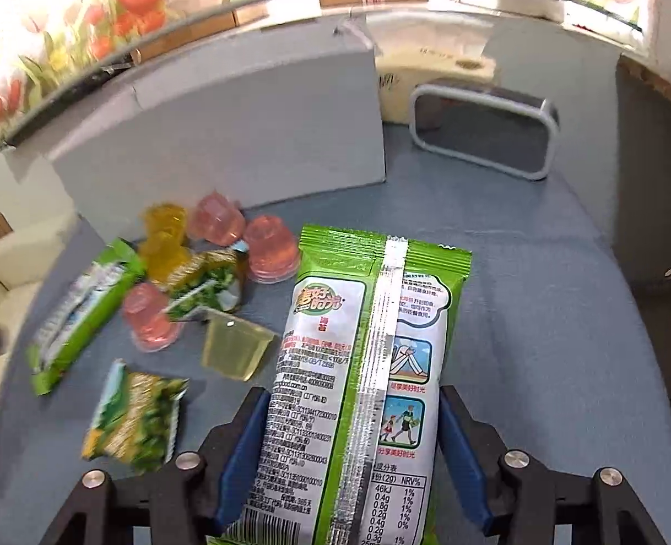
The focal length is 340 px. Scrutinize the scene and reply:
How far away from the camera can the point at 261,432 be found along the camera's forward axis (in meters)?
0.10

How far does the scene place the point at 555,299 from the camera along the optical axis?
181 millimetres

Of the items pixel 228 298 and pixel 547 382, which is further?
pixel 228 298

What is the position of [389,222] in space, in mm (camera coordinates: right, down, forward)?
(40, -37, 247)

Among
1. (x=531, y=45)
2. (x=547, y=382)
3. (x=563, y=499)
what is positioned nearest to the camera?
(x=563, y=499)

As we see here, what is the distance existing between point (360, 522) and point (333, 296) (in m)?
0.08

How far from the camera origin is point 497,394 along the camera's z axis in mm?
151

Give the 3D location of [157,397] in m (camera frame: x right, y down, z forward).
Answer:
(-0.096, 0.064, 0.154)

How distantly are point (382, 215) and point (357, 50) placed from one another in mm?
125

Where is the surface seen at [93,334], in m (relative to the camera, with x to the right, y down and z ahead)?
(-0.198, 0.045, 0.221)

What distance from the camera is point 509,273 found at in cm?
19.9

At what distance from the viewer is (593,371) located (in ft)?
0.48

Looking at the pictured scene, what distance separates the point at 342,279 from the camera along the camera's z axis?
13.2 centimetres

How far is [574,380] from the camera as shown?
0.478ft

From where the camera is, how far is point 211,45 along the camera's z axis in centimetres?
44.1

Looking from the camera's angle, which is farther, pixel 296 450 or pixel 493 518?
pixel 296 450

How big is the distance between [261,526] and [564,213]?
0.29 m

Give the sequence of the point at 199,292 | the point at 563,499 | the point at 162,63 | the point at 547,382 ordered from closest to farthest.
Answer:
the point at 563,499
the point at 547,382
the point at 199,292
the point at 162,63

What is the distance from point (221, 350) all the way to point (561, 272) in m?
0.22

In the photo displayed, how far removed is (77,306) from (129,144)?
0.457 ft

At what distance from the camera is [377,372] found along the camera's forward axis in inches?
4.17

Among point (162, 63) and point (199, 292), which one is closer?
point (199, 292)

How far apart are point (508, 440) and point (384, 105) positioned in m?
0.34
